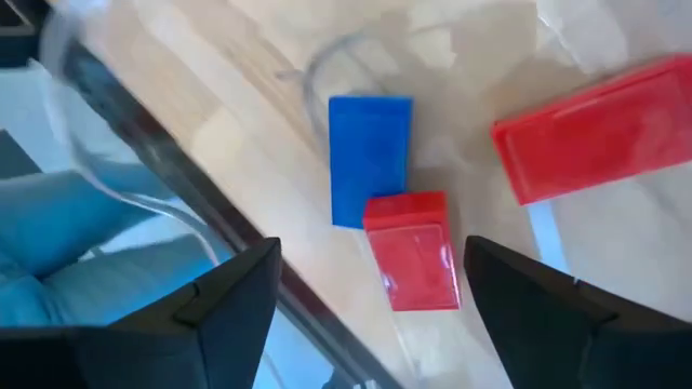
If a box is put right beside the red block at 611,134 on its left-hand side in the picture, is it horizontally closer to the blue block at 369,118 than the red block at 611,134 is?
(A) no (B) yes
(B)
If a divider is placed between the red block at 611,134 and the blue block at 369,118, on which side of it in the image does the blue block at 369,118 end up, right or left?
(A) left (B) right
(A)
